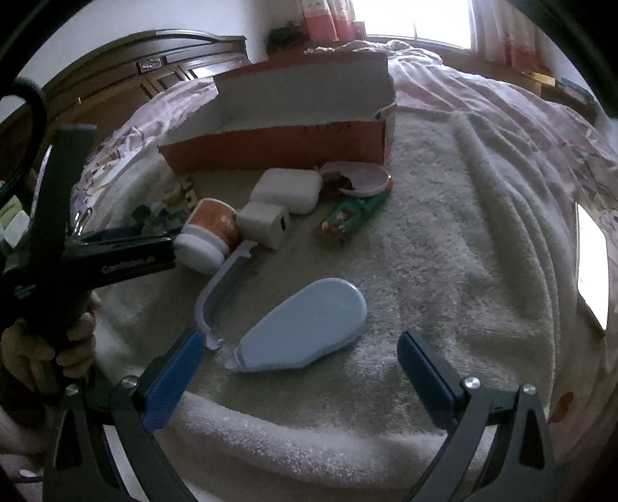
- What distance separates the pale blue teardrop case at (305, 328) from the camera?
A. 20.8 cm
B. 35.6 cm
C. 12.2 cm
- C
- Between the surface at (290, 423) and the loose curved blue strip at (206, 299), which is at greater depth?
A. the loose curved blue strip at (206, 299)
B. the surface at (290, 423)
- A
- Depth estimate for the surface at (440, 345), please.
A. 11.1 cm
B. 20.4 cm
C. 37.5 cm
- A
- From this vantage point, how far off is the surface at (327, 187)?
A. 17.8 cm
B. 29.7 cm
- A
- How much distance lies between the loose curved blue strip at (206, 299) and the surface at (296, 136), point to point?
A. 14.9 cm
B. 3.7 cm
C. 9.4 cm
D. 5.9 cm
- A
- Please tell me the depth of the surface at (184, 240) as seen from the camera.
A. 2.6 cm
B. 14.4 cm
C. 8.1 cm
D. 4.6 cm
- B
